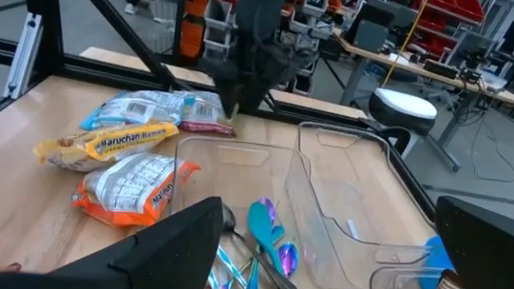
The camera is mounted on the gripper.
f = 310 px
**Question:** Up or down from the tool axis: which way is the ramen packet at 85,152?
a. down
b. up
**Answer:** a. down

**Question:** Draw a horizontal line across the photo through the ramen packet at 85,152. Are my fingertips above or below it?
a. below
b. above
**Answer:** a. below

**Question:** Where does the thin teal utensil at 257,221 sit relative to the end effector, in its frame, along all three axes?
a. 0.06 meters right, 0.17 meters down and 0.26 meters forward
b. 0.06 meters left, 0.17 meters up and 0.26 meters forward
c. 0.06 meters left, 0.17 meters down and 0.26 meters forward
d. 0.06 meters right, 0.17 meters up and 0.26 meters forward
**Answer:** c. 0.06 meters left, 0.17 meters down and 0.26 meters forward

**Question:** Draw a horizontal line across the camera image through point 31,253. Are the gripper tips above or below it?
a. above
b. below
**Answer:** a. above

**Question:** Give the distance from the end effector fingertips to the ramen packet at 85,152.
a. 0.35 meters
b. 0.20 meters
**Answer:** a. 0.35 meters

